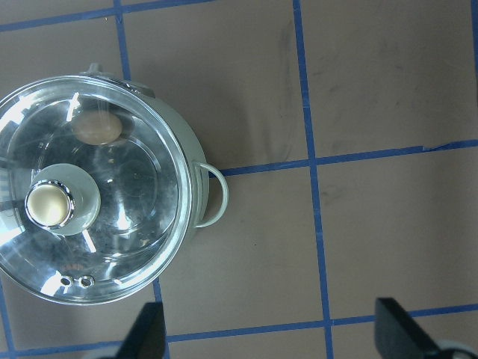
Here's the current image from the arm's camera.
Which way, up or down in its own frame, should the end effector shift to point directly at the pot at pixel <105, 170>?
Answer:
Move the gripper up.
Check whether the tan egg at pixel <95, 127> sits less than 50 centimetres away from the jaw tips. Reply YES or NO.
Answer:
YES
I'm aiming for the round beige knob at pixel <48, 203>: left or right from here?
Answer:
I'd say left.
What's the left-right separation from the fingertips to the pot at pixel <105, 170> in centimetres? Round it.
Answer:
For the pot: 18 centimetres left.
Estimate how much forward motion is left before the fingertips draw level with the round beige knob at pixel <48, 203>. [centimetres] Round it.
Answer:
14 centimetres or so.
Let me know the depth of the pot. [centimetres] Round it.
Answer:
44 centimetres, roughly.
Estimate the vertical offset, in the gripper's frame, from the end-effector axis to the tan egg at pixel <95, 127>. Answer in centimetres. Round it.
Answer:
The gripper should go 10 centimetres up.
